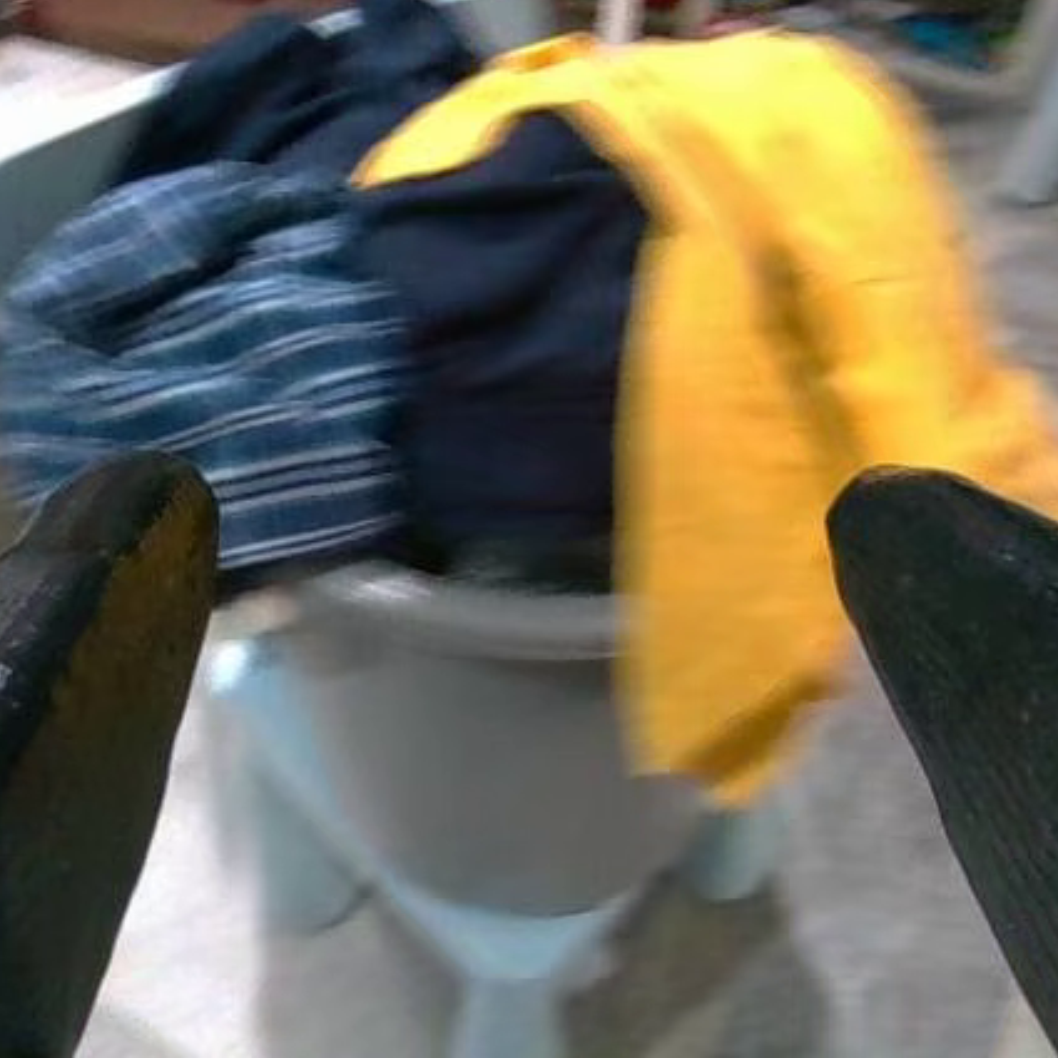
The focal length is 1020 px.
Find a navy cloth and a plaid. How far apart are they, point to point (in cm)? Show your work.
Navy cloth: pixel (506, 255), depth ≈ 30.0 cm
Plaid: pixel (197, 322), depth ≈ 31.4 cm
Offset across the image ≈ 9.7 cm
Depth offset = 31.4 - 30.0 = 1.4 cm
Distance = √(offset across the image² + depth offset²) = √(9.7² + 1.4²) = 9.8 cm
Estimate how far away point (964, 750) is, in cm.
8.2
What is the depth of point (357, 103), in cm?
47.7
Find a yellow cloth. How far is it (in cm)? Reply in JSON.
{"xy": [805, 342], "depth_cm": 31.7}
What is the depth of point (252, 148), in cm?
47.6
